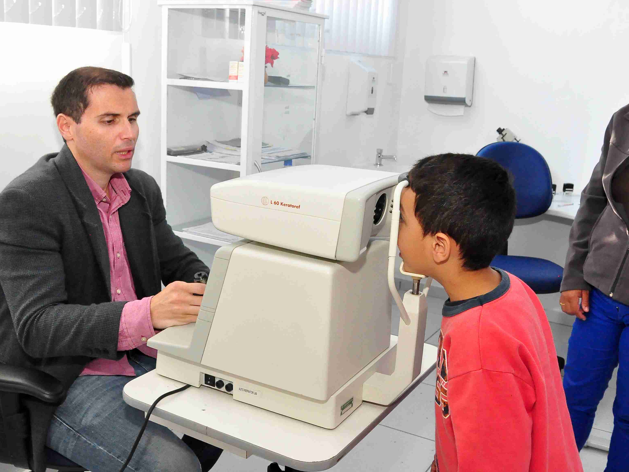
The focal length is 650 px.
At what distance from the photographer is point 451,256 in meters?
1.12

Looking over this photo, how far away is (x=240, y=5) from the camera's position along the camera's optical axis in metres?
2.32

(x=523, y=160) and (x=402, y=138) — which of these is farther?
(x=402, y=138)

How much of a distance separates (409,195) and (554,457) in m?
0.52

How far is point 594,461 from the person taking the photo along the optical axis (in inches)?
93.9

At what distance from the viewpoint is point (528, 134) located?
12.0ft

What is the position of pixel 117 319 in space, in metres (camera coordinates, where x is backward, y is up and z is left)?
(-1.36, -0.17, 0.40)

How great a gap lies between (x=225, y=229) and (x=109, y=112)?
54 centimetres

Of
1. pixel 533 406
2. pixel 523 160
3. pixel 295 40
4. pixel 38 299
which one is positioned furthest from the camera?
pixel 523 160

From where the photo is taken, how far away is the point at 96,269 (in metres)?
1.56

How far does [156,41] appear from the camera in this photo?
2.46m

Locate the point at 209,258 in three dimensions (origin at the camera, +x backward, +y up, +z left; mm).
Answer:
(-2720, -91, 431)

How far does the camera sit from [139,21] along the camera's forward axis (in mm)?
2354

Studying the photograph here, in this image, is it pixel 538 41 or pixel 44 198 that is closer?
pixel 44 198

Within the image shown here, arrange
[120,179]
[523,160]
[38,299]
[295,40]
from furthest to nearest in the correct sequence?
1. [523,160]
2. [295,40]
3. [120,179]
4. [38,299]

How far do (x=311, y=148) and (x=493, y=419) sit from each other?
6.35 feet

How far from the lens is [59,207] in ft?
4.85

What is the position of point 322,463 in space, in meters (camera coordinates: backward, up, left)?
(-1.07, -0.37, -0.01)

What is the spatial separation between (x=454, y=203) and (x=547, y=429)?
1.32 ft

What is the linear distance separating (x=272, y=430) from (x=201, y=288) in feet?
1.07

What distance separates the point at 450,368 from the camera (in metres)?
1.07

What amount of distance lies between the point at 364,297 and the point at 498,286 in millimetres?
245

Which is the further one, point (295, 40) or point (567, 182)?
point (567, 182)
